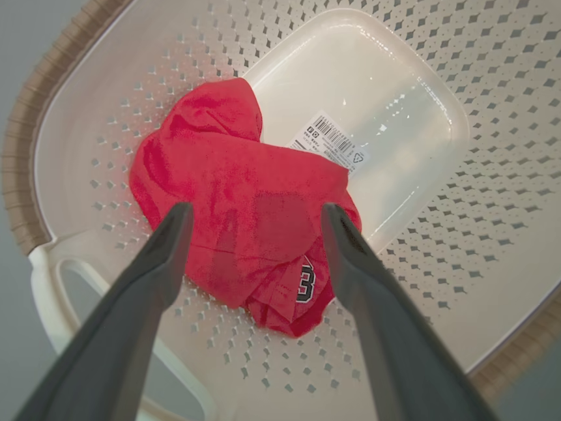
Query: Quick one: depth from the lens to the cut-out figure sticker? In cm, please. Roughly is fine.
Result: can't see any cut-out figure sticker
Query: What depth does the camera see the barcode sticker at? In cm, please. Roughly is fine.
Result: 30
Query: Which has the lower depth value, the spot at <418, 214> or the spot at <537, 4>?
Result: spot at <537, 4>
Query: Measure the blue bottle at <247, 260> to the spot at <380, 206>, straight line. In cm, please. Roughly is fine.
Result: not visible
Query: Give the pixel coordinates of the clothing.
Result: <234, 193>
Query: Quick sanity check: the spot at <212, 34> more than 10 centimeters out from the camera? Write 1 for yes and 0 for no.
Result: 1
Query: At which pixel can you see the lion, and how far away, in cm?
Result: not in frame
